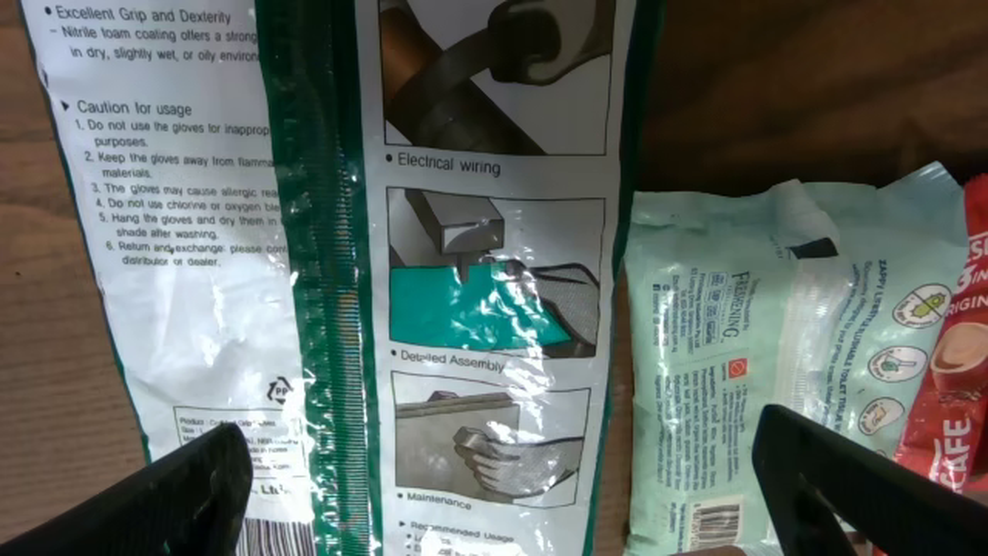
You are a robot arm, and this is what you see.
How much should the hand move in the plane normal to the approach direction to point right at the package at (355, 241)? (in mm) left by 31mm / up by 30mm
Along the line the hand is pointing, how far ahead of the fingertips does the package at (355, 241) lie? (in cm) 3.7cm
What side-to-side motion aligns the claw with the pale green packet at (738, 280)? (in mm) right by 60mm
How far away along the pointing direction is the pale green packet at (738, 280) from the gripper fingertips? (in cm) 3.8cm
